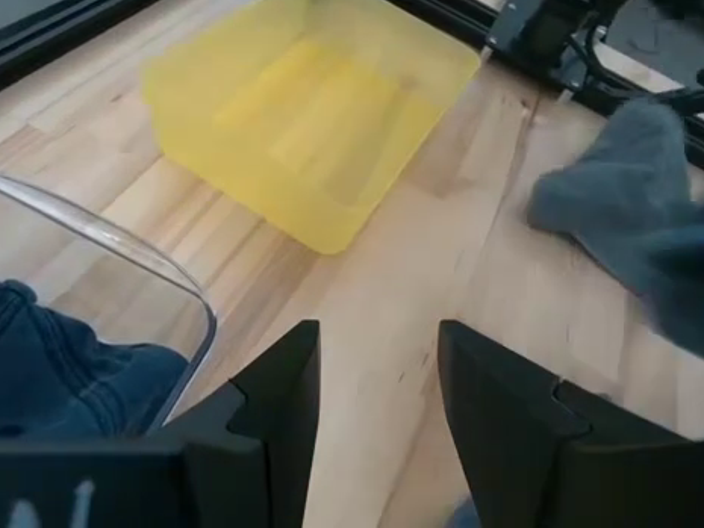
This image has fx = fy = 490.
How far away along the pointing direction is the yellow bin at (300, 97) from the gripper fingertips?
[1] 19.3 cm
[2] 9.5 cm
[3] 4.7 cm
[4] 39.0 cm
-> 4
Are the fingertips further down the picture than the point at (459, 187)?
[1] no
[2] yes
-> 2
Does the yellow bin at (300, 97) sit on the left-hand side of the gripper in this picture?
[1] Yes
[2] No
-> 1
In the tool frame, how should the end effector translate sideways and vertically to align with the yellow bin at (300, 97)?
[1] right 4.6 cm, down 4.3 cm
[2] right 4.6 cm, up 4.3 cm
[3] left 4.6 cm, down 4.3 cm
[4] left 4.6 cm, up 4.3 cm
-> 4
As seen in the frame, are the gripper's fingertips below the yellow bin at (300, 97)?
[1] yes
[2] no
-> 1
